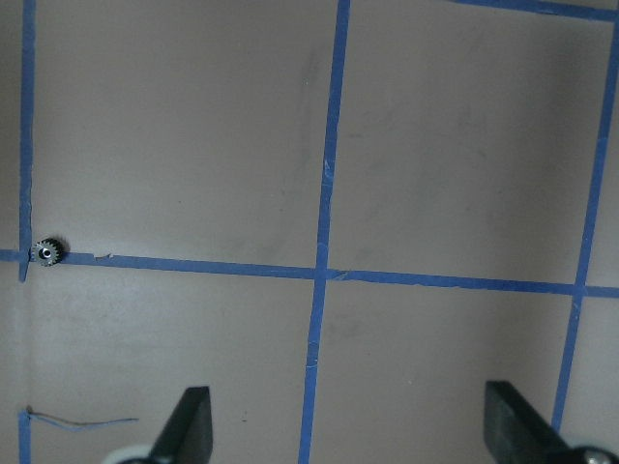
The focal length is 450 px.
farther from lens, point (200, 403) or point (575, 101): Point (575, 101).
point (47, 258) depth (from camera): 36.5 centimetres.
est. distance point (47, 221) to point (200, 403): 30.4 centimetres.
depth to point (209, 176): 37.2 centimetres.
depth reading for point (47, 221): 36.8 centimetres.
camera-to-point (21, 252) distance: 37.0 centimetres.
